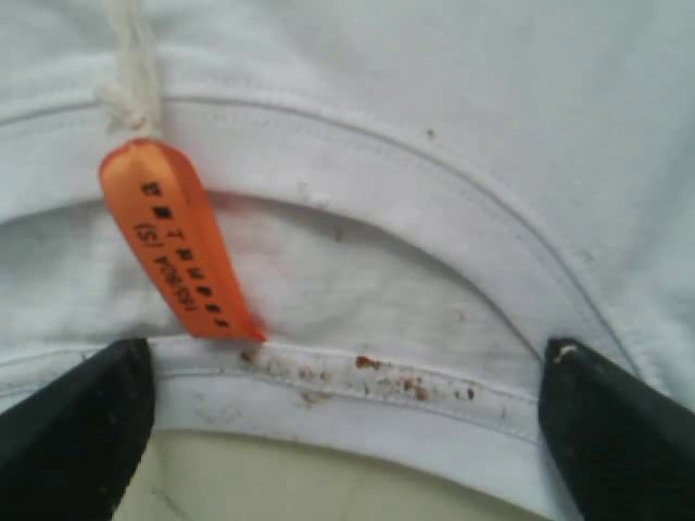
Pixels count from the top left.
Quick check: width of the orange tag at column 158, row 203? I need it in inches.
0.6 in
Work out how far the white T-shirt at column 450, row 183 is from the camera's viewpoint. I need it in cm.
10.7 cm
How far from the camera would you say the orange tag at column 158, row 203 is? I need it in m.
0.095 m
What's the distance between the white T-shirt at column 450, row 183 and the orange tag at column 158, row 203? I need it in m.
0.056 m
